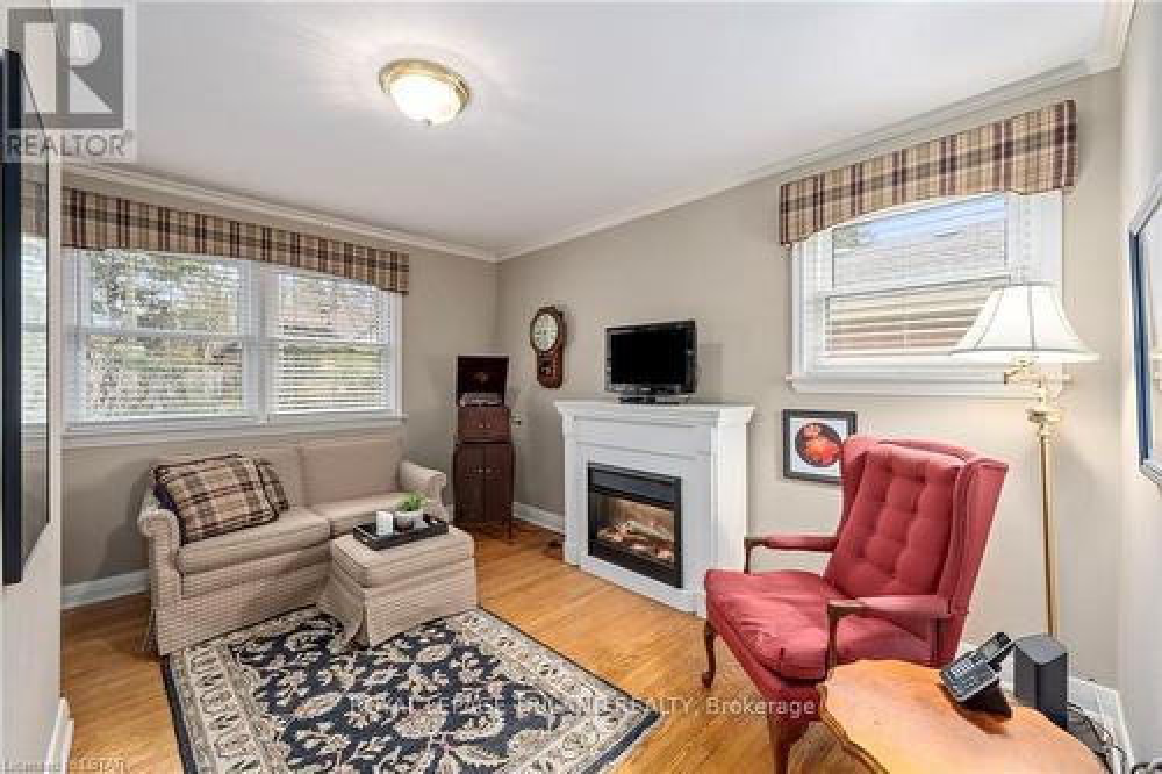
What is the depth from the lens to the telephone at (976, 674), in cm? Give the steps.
Edges: (997, 632), (997, 715)
Physical span across the line of sight ≈ 19.1 cm
Span in the image = 715 − 632 = 83 px
Focal length ≈ 500 px
Distance = focal length × physical span ÷ span in the image = 500 × 19.1 ÷ 83 = 115.1 cm
